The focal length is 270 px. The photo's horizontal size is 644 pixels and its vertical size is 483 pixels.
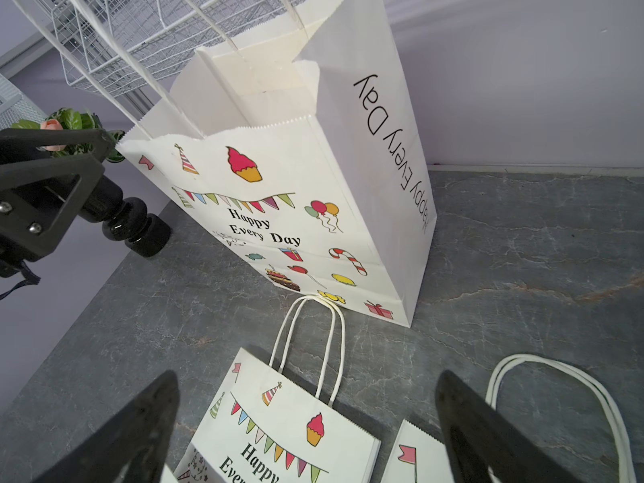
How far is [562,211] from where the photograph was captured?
321 mm

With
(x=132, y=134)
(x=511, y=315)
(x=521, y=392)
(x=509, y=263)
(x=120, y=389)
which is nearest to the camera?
(x=132, y=134)

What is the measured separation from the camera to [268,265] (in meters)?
0.330

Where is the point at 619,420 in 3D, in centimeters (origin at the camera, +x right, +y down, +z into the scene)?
(22.3, 12.6, 22.3)

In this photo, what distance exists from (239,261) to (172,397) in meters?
0.408

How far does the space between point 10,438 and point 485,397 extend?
79.1 cm

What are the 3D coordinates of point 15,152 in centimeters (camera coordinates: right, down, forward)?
(-23.4, -6.3, 18.8)

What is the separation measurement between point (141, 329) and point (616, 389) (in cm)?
63.3

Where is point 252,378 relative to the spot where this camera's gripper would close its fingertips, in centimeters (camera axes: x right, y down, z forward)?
(-8.4, 11.5, 25.0)

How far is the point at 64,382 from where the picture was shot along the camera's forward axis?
501 millimetres

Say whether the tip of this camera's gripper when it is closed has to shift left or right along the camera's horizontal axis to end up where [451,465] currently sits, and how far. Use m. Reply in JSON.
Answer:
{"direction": "right", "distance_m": 0.047}

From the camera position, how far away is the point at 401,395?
28.5cm

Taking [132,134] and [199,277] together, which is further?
[199,277]

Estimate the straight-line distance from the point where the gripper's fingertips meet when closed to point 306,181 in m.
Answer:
0.102

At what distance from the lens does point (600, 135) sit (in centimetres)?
30.1

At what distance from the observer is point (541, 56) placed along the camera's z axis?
0.890 ft

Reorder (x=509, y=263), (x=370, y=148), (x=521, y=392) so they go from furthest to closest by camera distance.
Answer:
(x=509, y=263)
(x=521, y=392)
(x=370, y=148)

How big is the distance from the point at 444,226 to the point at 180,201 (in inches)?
12.54

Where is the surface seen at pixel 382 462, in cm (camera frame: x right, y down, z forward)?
(5.6, 19.3, 26.3)

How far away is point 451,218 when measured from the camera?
1.212ft

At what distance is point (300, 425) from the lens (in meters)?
0.300

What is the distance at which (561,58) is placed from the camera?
0.266 meters

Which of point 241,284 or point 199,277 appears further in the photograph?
point 199,277

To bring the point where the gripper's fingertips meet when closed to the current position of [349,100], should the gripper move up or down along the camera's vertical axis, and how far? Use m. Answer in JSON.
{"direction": "up", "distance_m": 0.120}

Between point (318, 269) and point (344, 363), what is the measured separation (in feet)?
0.388

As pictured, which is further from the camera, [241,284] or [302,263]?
[241,284]

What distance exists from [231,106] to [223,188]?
4.95 inches
